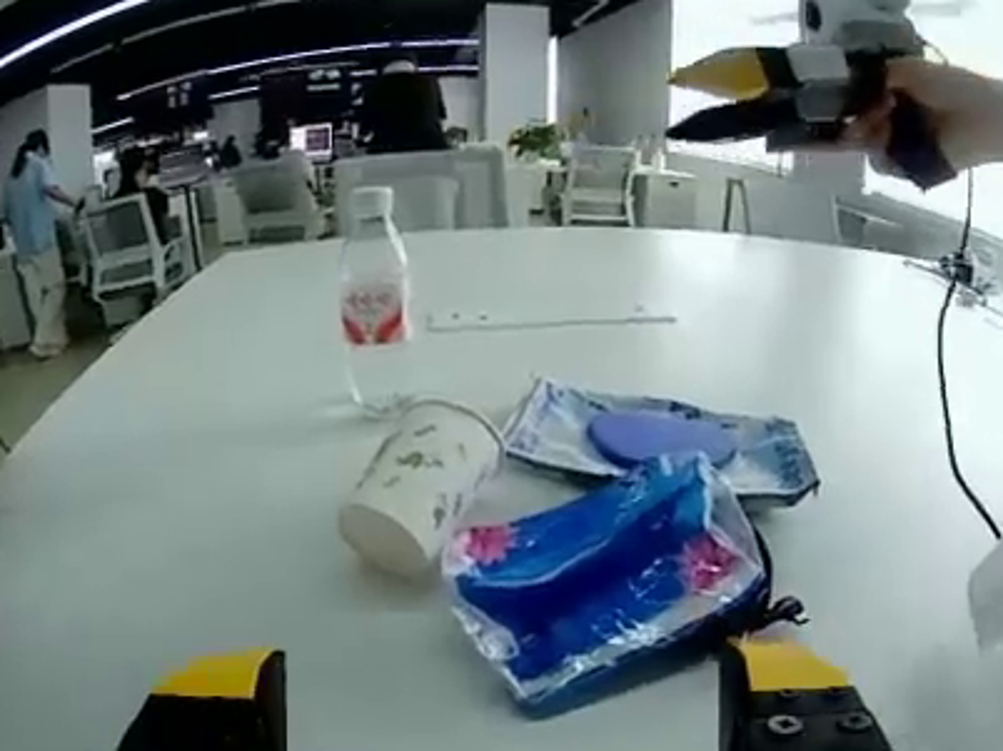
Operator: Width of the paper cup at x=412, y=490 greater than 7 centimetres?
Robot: no
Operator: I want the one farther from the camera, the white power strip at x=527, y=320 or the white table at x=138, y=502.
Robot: the white power strip
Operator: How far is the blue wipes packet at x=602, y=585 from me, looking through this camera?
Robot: 23.1 centimetres
